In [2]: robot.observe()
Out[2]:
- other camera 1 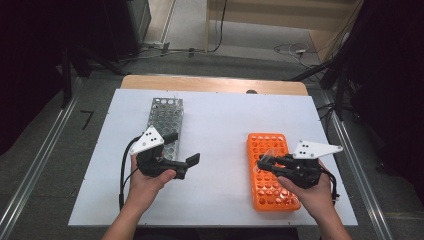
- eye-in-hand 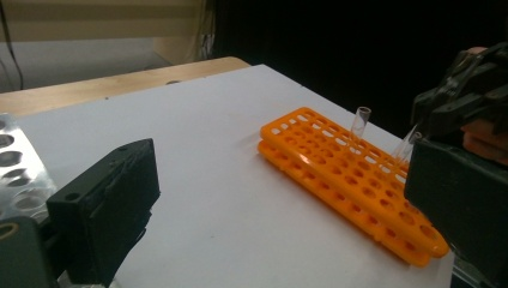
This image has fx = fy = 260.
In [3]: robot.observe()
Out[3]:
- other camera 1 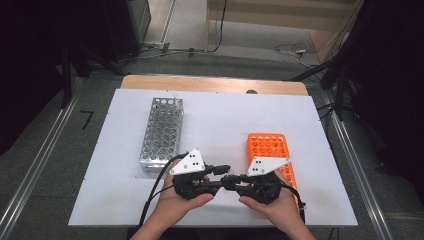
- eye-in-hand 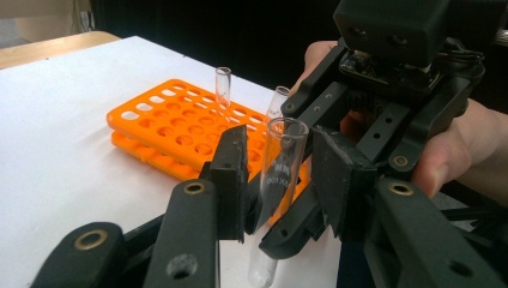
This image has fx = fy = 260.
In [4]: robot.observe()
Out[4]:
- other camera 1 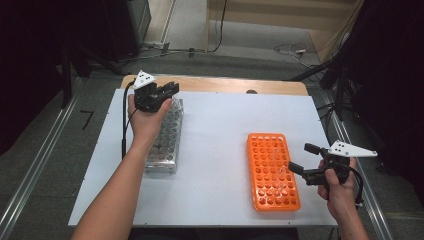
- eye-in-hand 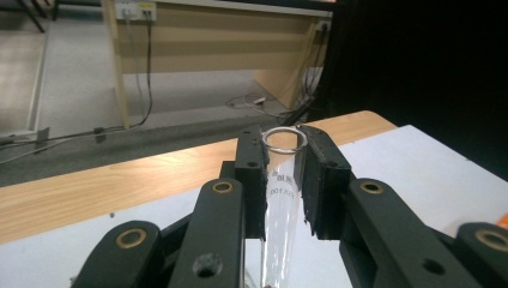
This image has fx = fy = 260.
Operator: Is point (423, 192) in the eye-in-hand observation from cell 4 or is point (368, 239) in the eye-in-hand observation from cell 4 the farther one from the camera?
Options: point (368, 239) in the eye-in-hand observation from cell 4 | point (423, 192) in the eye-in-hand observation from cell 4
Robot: point (423, 192) in the eye-in-hand observation from cell 4
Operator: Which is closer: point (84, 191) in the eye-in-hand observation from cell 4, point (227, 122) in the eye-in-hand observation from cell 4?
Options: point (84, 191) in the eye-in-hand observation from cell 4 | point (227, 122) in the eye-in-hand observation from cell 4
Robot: point (84, 191) in the eye-in-hand observation from cell 4
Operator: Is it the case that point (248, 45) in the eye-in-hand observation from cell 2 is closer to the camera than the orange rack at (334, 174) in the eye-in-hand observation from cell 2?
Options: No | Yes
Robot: No
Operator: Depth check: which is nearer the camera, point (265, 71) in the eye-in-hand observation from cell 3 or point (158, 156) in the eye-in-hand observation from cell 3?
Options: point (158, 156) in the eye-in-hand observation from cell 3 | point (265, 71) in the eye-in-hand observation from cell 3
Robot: point (158, 156) in the eye-in-hand observation from cell 3
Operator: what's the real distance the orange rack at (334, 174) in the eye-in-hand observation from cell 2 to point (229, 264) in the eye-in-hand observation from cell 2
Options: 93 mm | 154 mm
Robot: 154 mm
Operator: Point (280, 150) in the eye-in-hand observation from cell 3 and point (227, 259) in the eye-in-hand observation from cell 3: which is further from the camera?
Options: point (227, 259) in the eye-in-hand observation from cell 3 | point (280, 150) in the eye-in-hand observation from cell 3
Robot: point (227, 259) in the eye-in-hand observation from cell 3
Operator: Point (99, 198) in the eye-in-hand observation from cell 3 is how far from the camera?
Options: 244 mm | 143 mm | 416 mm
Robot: 244 mm
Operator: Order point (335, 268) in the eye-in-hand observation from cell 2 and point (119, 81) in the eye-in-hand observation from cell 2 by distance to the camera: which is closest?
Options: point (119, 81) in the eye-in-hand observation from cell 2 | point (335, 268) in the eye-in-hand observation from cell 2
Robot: point (335, 268) in the eye-in-hand observation from cell 2
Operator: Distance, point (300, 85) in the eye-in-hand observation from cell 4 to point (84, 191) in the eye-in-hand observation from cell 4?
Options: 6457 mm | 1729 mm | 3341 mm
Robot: 1729 mm
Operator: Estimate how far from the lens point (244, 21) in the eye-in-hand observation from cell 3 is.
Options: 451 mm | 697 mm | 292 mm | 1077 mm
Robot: 1077 mm
